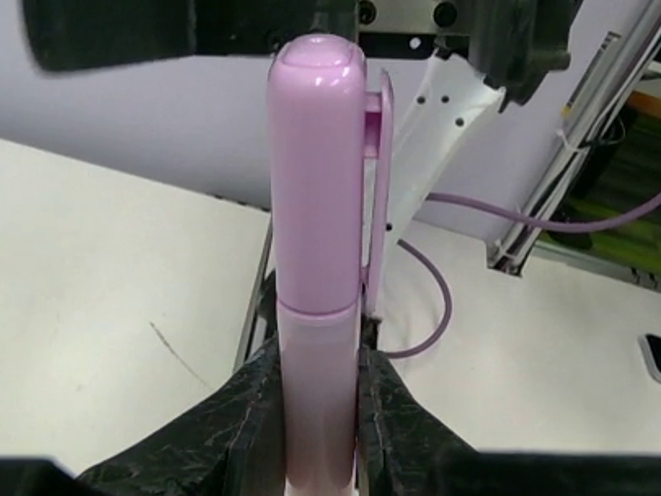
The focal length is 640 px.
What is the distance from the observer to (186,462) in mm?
79

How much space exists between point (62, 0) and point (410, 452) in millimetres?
79

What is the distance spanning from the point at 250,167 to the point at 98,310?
27.5 cm

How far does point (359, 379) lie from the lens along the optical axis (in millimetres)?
118

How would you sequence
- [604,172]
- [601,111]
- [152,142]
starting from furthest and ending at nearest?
1. [604,172]
2. [152,142]
3. [601,111]

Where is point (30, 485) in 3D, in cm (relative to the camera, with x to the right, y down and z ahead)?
(-1.6, 1.3, 3.4)

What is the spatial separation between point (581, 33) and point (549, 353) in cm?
34.9

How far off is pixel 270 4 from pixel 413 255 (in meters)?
0.634

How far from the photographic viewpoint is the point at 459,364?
677mm

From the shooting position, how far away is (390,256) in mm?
776

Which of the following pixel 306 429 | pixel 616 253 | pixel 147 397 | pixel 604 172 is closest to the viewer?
pixel 306 429

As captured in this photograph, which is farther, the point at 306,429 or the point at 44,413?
the point at 44,413

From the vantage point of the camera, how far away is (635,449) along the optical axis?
652 mm

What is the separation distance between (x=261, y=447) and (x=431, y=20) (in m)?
0.127

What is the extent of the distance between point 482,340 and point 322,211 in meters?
0.651

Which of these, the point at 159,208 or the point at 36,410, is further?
the point at 159,208

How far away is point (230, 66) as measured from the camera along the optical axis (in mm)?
713

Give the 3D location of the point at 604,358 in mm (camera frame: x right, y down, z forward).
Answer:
(329, 132, 751)

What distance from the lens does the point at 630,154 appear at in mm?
3494

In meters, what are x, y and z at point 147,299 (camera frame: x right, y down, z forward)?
(-0.176, 0.050, 0.622)

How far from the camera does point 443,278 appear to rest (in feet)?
2.487

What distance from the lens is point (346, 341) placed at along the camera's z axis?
0.113 metres

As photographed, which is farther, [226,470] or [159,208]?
[159,208]
